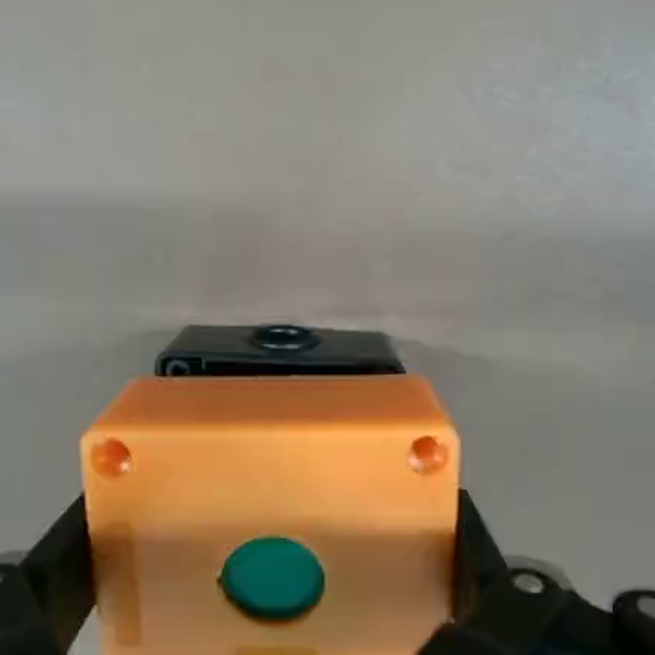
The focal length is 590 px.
The width of the green button is 2.0 cm.
The camera sees the orange button box at a depth of 11.6 cm.
